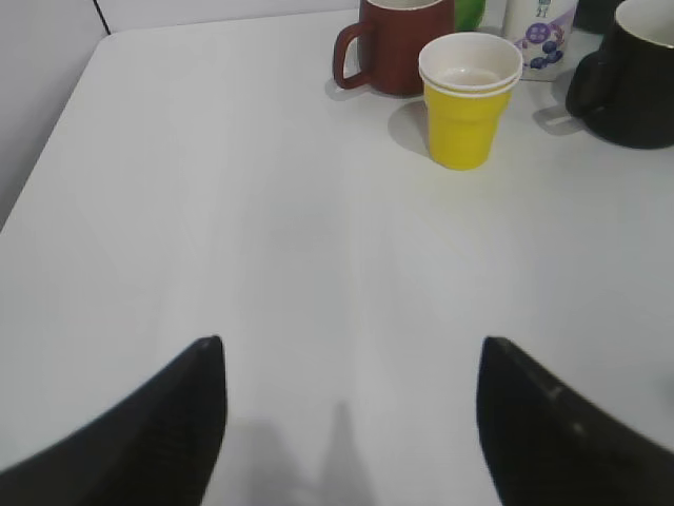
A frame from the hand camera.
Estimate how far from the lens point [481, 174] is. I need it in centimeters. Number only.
40.9
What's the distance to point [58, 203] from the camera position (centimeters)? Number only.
42.9
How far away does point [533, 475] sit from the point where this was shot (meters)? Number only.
0.089
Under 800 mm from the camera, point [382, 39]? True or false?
true
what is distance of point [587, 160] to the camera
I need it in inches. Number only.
16.1
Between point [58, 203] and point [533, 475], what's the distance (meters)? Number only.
0.434
